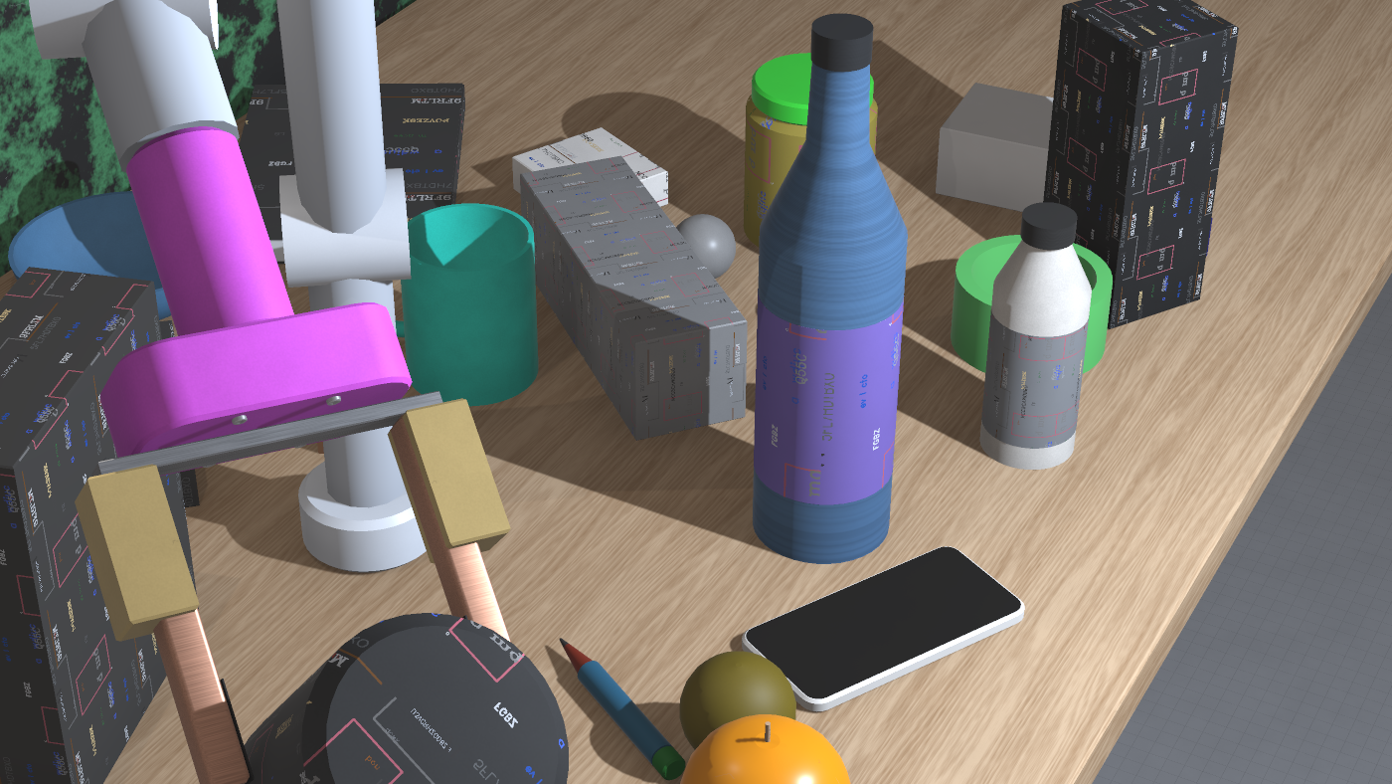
Q: Estimate the distance between the camera and the mug at column 470, row 308. No need to be exact.
A: 1.4 meters
Q: Estimate the distance between the camera and the ball at column 733, row 693. No need to be exact.
A: 1.2 meters
Q: Estimate the distance between the camera and the phone at column 884, row 627. No need to be exact.
A: 1.3 meters
Q: Estimate the distance between the camera and the box at column 635, row 298. No need to be exact.
A: 1.4 meters
Q: Estimate the distance between the camera and pixel column 979, row 455. No need to be exact.
A: 1.4 meters
Q: Estimate the distance between the camera and pixel column 353, row 405. No need to be exact.
A: 0.8 meters
